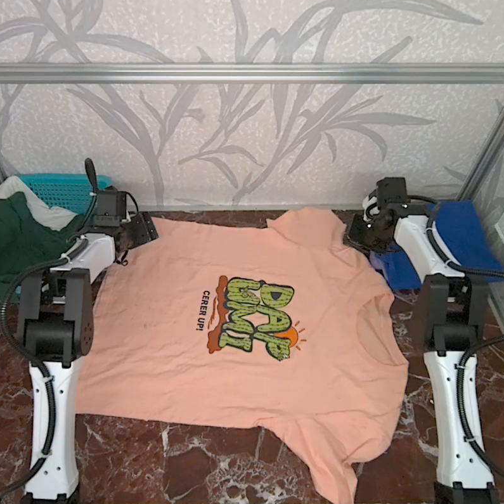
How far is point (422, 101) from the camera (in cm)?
105.8
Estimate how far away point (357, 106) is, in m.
1.063
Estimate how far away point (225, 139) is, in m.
1.127
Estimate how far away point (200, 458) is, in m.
0.843
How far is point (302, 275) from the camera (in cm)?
110.3
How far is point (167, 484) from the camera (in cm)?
81.2
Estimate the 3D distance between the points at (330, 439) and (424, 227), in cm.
42.2
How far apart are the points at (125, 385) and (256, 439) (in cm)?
27.5
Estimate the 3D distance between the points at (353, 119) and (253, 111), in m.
0.233
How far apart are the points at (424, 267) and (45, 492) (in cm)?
67.4
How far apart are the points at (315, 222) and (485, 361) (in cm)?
49.8
